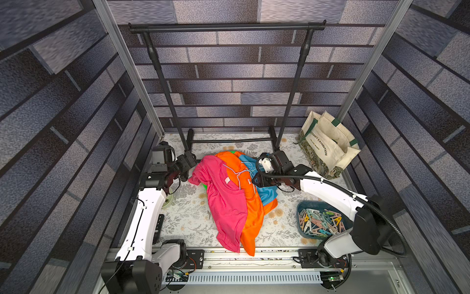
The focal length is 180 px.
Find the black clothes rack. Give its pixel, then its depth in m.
(274, 140), 1.151 m
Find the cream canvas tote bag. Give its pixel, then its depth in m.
(326, 145), 0.926 m
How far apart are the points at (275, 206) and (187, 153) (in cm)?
46.8
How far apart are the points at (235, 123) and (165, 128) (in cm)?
50.4
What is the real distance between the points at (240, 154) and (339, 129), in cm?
57.7
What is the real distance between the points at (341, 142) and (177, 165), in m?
0.889
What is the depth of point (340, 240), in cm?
56.7
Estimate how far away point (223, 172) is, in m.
0.913
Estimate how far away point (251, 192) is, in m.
0.851
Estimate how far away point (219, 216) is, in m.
0.771
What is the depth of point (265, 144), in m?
1.174
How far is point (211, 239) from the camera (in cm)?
80.9
